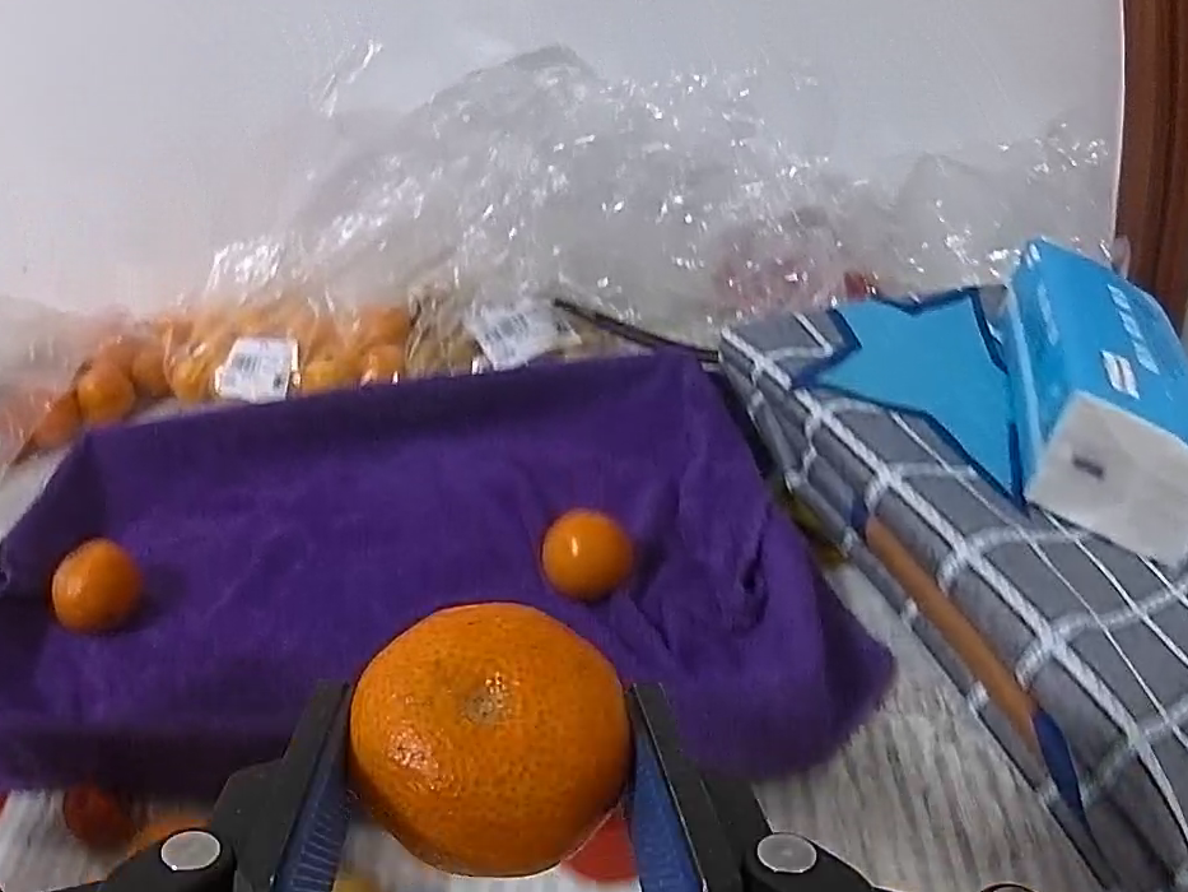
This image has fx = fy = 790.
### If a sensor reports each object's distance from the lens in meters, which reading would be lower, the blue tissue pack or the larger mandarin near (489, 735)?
The larger mandarin.

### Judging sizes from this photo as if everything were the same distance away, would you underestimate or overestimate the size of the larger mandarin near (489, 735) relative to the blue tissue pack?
Overestimate.

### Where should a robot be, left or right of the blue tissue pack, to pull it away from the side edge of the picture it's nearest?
Left.

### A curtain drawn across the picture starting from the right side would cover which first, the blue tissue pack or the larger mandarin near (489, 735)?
The blue tissue pack.

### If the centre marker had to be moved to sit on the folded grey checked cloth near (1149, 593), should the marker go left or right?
Right.

